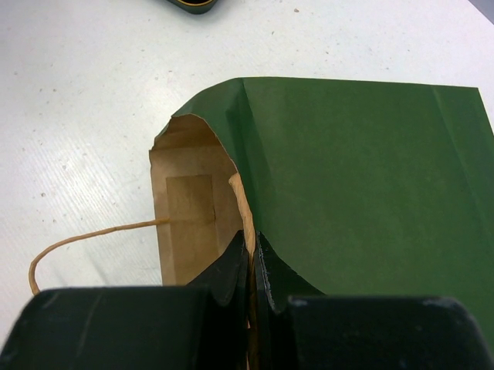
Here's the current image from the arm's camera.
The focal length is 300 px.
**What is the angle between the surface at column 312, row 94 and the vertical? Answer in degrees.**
73

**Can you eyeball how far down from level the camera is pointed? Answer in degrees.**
77

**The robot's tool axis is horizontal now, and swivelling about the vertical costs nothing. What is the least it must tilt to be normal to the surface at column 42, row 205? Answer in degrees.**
90

